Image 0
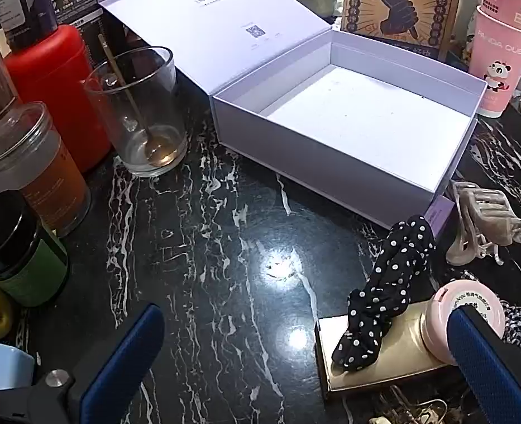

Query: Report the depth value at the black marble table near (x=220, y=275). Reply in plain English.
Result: It's roughly 10.4 inches from the lens.
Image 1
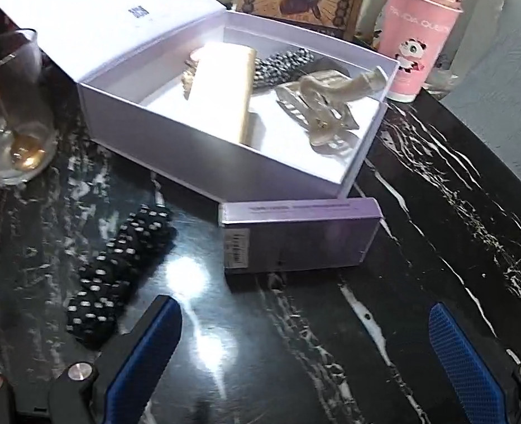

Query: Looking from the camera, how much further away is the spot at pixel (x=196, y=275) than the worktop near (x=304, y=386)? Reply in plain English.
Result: Looks like 1.6 inches.
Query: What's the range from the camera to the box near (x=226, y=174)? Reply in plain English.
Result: It's about 8.9 inches away.
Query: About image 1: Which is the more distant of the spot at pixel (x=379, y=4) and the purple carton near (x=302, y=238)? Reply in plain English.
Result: The spot at pixel (x=379, y=4) is the more distant one.
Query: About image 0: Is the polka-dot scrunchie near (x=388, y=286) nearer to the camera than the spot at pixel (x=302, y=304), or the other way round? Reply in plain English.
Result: Closer: the polka-dot scrunchie near (x=388, y=286)
